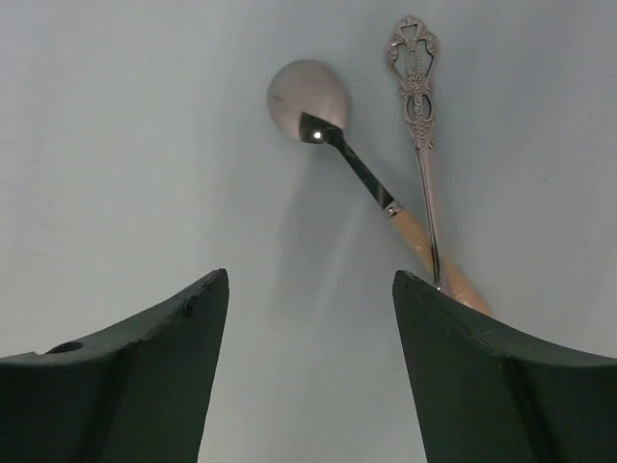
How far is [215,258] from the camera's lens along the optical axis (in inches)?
9.05

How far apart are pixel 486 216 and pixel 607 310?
0.260ft

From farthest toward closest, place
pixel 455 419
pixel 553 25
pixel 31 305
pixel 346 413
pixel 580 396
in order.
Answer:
pixel 31 305, pixel 346 413, pixel 553 25, pixel 455 419, pixel 580 396

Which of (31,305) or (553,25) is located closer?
(553,25)

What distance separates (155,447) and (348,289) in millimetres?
146

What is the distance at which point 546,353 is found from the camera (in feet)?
0.217

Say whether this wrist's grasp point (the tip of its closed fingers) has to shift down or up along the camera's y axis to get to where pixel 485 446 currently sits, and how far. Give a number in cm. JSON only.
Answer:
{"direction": "down", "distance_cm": 2.6}

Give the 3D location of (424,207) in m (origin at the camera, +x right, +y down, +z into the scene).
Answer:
(0.063, -0.011, 0.204)

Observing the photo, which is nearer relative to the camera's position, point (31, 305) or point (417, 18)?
point (417, 18)

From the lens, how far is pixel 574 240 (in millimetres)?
193

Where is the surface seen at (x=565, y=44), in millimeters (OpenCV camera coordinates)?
(129, -92, 186)

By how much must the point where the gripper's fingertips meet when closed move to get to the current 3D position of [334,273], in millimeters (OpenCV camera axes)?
(16, 9, 68)

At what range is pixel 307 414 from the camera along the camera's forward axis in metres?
0.227

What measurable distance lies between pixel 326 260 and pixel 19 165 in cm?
21.3

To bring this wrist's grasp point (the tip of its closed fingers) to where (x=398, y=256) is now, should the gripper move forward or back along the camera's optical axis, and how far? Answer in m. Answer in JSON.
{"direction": "forward", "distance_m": 0.061}

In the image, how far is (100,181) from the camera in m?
0.239

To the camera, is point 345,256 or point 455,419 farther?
point 345,256

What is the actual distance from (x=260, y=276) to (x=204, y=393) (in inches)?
4.37

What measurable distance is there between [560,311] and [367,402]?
0.386 feet

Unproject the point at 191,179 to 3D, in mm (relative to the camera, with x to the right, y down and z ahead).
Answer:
(-71, -30, 228)

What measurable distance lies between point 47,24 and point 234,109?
13.6 cm

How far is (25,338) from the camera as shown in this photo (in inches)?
10.20

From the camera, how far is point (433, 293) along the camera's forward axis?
4.40 inches

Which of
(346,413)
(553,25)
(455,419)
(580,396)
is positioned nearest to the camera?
(580,396)

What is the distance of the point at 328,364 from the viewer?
223 mm

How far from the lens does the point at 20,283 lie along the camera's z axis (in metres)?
0.257

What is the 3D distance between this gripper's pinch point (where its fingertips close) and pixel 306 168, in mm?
83
